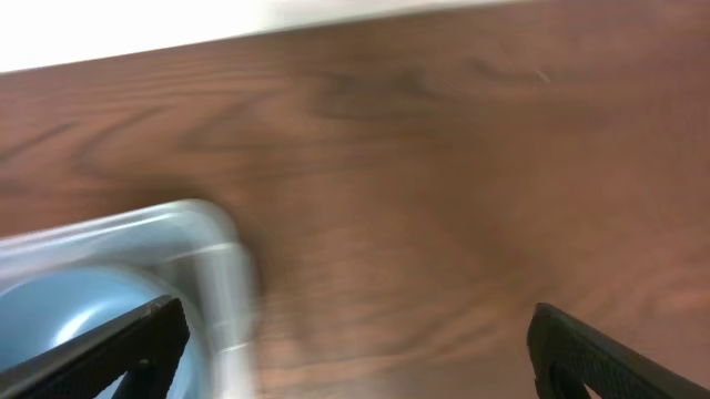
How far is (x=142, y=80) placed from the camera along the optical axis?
0.365 metres

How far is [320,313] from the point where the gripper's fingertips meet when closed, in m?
0.250

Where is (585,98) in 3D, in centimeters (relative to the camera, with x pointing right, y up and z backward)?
(25.0, 10.7, -38.2)

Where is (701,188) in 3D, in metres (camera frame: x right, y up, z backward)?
(0.362, 0.009, -0.369)

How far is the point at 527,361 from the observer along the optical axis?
0.332 meters

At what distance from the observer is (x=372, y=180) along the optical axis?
35.7cm

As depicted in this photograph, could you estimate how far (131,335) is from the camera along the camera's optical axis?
75mm

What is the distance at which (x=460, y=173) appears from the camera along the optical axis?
0.362m

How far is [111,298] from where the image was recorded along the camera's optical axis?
12.21 inches

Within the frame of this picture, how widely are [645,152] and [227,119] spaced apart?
434mm

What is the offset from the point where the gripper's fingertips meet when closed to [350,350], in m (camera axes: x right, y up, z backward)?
(-0.001, -0.105, -0.233)

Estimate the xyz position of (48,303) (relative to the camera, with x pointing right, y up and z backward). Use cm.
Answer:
(-25.8, -8.9, -30.3)

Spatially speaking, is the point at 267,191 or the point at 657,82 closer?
the point at 267,191

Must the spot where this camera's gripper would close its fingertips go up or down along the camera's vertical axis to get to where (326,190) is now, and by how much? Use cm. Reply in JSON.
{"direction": "up", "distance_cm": 4.3}

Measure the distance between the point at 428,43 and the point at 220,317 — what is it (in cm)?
34.6

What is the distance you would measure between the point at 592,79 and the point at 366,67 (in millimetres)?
246

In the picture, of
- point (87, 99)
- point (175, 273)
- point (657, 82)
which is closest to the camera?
point (175, 273)

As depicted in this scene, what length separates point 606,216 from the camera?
14.18 inches

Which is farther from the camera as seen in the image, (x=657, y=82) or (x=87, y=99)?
(x=657, y=82)

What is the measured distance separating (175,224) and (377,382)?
0.239 m

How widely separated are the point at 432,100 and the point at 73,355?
36.2 centimetres

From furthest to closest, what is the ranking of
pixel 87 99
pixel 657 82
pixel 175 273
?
pixel 657 82, pixel 87 99, pixel 175 273

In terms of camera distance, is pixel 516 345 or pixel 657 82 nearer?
pixel 516 345

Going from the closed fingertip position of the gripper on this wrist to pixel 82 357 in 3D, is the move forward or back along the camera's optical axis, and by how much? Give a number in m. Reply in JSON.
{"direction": "back", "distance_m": 0.029}

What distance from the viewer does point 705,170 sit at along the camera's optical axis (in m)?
0.373

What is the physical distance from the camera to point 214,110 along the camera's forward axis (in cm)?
36.3

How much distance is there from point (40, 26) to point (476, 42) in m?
0.428
